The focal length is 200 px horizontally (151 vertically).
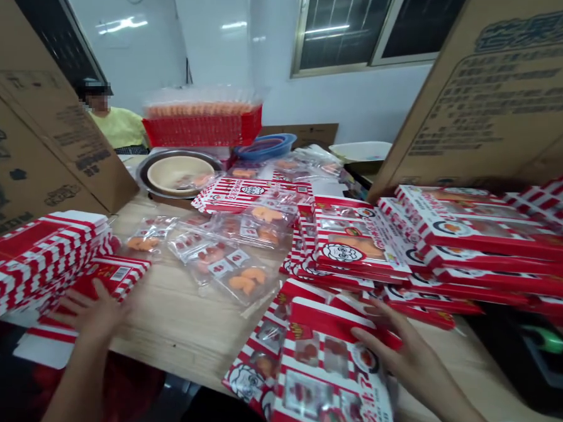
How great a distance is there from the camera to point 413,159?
1.528 ft

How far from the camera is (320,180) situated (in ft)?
2.704

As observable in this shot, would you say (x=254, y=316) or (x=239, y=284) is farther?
(x=239, y=284)

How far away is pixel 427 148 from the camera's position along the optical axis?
0.445 m

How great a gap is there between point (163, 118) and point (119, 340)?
89.8 centimetres

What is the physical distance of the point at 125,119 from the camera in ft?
4.202

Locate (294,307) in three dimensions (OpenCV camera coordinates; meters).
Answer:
(0.017, 0.197, 0.325)

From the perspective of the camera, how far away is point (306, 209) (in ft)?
1.809

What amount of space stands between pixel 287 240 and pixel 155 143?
0.786m

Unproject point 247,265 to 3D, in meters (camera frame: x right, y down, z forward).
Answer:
(-0.082, 0.174, 0.474)

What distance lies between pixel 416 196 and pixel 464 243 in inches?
5.23

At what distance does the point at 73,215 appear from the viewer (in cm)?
34.2

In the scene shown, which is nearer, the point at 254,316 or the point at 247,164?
the point at 254,316

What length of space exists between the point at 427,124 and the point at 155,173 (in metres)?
0.750

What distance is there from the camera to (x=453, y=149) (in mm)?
444

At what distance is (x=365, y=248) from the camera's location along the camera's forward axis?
1.309ft

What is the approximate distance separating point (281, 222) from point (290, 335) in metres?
0.328

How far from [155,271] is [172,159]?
1.723 ft

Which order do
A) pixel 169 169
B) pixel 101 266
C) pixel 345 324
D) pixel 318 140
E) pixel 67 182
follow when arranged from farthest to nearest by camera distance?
pixel 318 140 → pixel 169 169 → pixel 67 182 → pixel 101 266 → pixel 345 324

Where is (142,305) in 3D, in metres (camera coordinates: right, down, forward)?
(-0.285, 0.268, 0.353)

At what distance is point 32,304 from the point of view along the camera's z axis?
0.860 ft

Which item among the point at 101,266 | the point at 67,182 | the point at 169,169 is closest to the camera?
the point at 101,266

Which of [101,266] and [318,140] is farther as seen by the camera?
[318,140]
